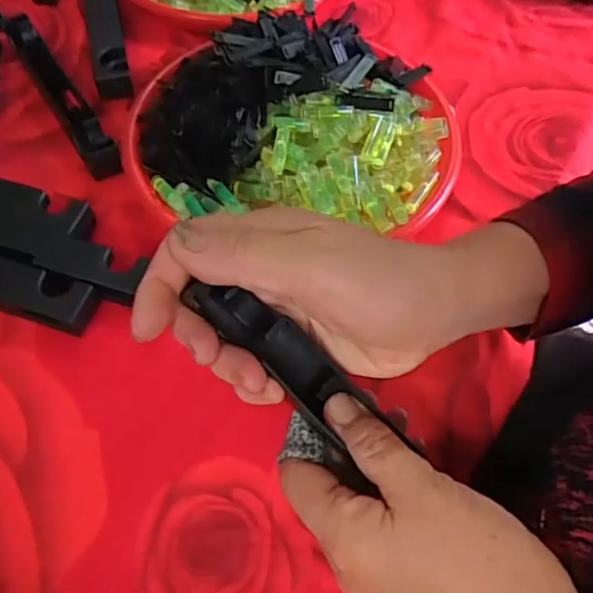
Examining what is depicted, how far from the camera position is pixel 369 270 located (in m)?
0.227

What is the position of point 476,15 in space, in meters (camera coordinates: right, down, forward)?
(0.180, -0.281, 0.586)

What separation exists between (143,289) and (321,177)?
0.691 ft

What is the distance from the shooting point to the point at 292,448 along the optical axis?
0.273 meters

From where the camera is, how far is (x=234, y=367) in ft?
0.812

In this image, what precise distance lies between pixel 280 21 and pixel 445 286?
336mm

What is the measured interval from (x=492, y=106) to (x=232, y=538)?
414mm

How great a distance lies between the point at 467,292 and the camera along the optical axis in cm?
24.4

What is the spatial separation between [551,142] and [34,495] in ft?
1.538

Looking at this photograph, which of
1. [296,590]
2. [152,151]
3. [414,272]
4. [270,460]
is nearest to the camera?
[414,272]

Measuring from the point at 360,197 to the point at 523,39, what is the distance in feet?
0.951

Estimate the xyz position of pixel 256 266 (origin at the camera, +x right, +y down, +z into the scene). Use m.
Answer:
(-0.016, -0.012, 0.226)

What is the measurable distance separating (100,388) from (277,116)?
0.236 m

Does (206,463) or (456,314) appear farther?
(206,463)

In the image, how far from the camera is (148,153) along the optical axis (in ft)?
1.421

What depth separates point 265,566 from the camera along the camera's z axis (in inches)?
12.82

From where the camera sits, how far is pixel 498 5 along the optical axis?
1.957 feet

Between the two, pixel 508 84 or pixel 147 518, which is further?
pixel 508 84

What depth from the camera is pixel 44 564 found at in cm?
32.5

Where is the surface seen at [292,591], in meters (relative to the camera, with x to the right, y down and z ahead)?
(-0.002, 0.160, 0.320)

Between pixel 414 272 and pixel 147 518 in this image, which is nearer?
pixel 414 272

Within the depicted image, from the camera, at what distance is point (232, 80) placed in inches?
16.85

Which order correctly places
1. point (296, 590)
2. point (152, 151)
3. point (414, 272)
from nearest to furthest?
point (414, 272) → point (296, 590) → point (152, 151)
